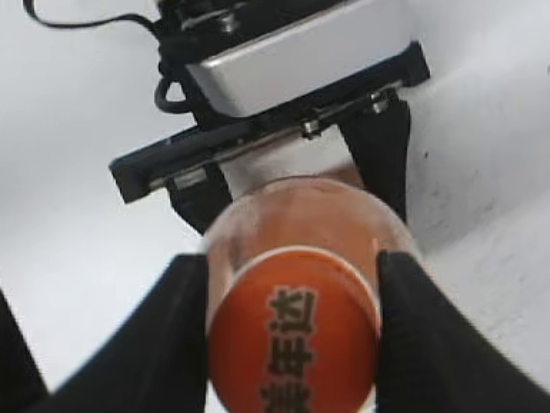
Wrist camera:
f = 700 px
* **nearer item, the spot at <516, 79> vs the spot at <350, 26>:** The spot at <350, 26>.
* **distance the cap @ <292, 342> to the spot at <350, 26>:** 0.13 meters.
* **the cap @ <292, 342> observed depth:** 0.11 meters.
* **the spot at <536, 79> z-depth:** 0.33 meters.
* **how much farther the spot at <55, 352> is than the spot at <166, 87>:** 0.06 meters.
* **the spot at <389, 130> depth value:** 0.30 meters.
